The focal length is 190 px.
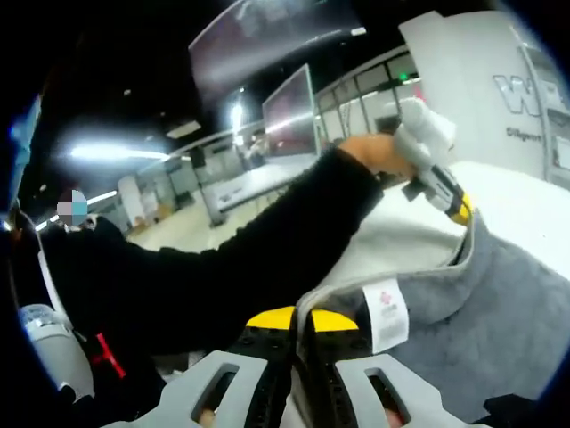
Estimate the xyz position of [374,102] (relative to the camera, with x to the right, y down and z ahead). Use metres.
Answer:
(1.651, -2.595, 3.220)

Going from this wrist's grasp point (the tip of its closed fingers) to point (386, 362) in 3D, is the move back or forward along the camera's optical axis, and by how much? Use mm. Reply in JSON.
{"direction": "back", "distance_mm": 75}

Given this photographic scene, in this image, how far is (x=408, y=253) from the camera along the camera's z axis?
0.25m

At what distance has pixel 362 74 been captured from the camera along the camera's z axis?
3011 mm

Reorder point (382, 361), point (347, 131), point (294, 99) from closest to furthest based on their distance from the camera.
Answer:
point (382, 361), point (294, 99), point (347, 131)

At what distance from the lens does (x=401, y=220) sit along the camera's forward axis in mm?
343

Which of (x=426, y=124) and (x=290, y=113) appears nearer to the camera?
(x=426, y=124)

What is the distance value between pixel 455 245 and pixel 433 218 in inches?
4.18

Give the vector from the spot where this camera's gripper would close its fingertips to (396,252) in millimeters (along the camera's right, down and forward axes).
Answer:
(142, -9, 135)

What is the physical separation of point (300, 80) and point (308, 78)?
3.6 centimetres

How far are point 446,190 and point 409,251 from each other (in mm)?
110

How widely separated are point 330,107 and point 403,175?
5399 mm

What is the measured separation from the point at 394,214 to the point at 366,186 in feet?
0.66

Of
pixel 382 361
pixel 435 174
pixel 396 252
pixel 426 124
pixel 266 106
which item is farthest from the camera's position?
pixel 266 106

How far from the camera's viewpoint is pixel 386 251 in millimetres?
273

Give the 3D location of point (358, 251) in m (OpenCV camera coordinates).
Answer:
(0.100, 0.047, 0.298)

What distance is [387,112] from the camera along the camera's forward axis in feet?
10.09

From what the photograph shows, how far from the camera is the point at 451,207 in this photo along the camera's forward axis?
19.6cm

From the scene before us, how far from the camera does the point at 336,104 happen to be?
4.31 metres

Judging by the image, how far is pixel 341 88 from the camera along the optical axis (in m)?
3.82

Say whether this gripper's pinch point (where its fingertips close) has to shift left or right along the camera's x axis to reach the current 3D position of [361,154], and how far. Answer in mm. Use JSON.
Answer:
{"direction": "right", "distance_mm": 74}

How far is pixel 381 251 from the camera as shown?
0.28m

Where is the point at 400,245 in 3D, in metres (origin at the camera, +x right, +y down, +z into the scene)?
(0.167, 0.037, 0.274)

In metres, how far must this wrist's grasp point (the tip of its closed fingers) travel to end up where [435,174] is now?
0.22

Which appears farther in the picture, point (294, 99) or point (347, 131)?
point (347, 131)

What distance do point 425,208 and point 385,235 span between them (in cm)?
15.0
